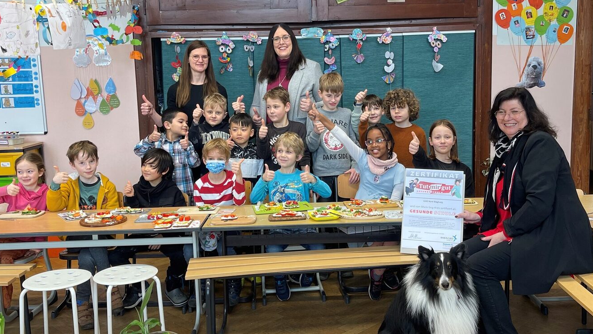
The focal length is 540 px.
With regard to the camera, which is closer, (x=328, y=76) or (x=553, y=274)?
(x=553, y=274)

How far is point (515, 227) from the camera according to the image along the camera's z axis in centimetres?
257

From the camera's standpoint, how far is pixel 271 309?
349 cm

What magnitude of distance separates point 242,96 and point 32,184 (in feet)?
5.48

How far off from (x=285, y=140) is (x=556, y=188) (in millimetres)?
1670

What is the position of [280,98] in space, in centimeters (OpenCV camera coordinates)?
(-12, -50, 396)

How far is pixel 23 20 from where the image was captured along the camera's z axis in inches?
148

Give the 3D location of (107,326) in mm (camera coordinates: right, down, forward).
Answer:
(-1034, 871, 2962)

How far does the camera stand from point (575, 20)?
199 inches

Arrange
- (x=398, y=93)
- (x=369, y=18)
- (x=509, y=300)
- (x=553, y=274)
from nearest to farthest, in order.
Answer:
(x=553, y=274) < (x=509, y=300) < (x=398, y=93) < (x=369, y=18)

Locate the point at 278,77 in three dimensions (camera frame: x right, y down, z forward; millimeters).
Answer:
(-144, -731, 4416)

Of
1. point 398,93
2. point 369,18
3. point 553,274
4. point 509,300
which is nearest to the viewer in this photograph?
point 553,274

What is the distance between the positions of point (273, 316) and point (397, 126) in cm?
178

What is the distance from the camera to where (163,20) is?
489 centimetres

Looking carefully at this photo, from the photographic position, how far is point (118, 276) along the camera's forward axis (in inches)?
107

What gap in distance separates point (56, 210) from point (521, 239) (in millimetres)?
2837

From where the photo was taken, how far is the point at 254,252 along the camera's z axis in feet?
12.5

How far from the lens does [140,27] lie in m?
4.64

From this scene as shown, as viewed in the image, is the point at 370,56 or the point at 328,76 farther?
the point at 370,56

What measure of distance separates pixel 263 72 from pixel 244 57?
0.69 m

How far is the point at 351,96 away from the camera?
507 centimetres

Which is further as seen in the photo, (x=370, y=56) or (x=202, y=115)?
(x=370, y=56)

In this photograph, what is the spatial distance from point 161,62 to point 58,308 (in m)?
2.43
